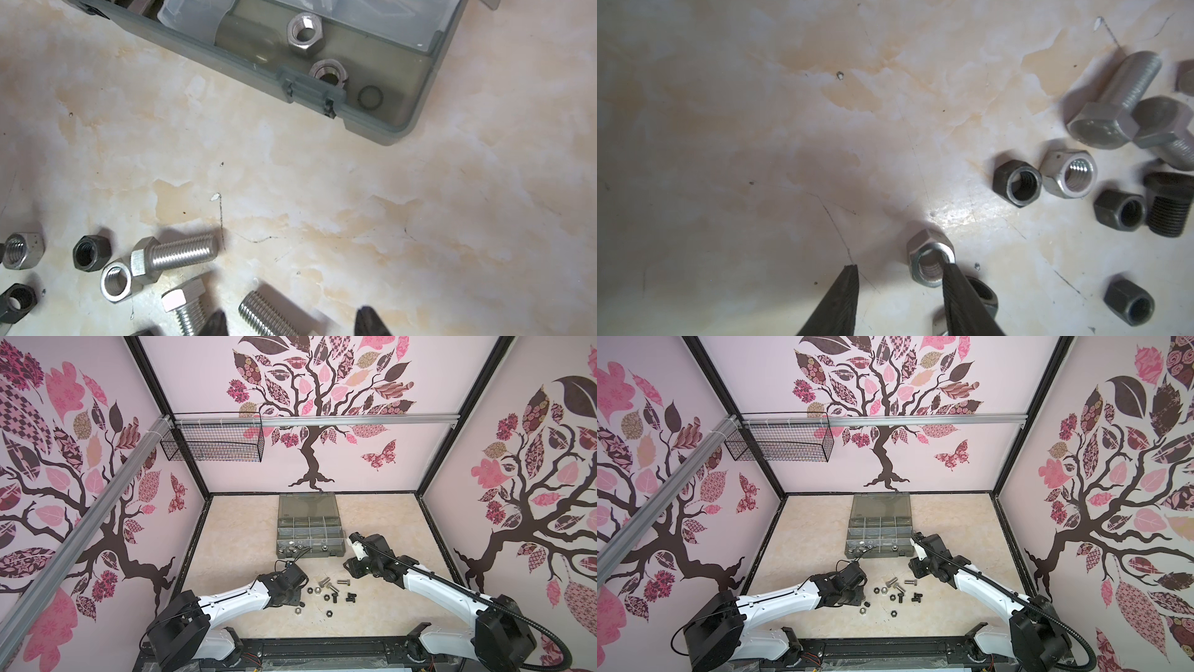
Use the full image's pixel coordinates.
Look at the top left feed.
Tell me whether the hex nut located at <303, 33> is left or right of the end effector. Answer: Looks like right.
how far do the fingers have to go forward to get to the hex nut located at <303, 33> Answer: About 16.6 cm.
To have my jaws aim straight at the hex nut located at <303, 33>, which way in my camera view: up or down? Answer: Direction: up.
